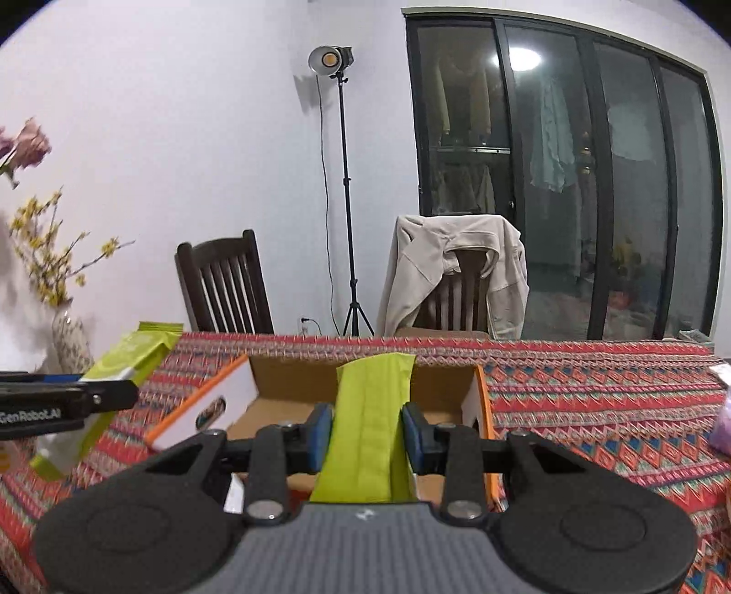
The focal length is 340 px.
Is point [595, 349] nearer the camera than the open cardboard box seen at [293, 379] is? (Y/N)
N
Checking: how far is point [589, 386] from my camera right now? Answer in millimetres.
444mm
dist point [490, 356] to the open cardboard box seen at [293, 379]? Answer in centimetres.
34.2cm
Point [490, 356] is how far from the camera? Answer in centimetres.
57.6cm
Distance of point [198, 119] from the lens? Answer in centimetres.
83.6cm
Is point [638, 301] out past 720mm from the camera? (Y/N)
Y
